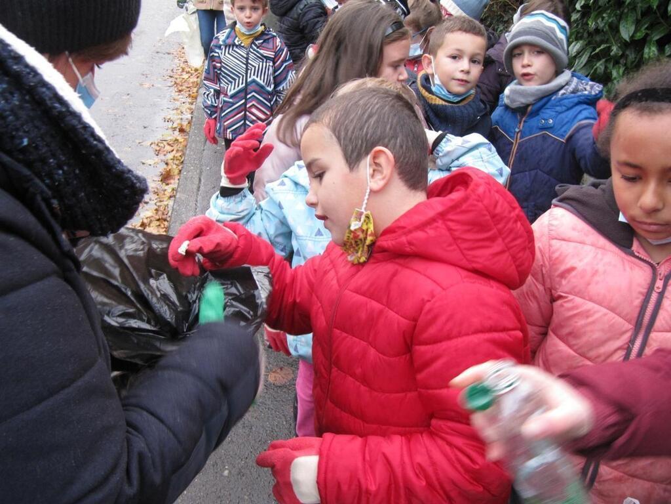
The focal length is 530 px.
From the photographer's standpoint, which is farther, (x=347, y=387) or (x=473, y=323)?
(x=347, y=387)

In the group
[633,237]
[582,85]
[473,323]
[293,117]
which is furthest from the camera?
[582,85]

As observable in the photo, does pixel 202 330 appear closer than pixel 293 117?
Yes

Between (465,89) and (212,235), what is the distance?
1979 mm

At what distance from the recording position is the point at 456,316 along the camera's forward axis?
1.33 metres

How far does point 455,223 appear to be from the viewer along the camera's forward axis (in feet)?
4.64

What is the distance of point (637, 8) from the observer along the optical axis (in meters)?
3.60

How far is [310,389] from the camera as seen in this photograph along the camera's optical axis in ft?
8.16

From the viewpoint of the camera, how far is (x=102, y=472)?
2.89 feet

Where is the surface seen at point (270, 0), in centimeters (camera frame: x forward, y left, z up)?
(562, 69, 267)

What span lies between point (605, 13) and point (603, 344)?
3.49 meters

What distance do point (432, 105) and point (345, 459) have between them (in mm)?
2250

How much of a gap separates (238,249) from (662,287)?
1294 mm

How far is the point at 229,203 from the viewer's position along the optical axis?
216cm

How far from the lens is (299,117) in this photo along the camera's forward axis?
251cm

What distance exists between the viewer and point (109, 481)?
895mm

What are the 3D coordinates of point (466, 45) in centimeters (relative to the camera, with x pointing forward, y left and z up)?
(308, -77, 120)

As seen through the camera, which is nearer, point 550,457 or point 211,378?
point 550,457

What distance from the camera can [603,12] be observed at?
4113 millimetres

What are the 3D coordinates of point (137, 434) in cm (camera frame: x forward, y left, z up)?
(100, 37, -35)

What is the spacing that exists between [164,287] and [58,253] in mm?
638

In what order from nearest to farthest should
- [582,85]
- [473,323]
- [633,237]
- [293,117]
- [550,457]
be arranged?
1. [550,457]
2. [473,323]
3. [633,237]
4. [293,117]
5. [582,85]

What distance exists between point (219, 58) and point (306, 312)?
332 cm
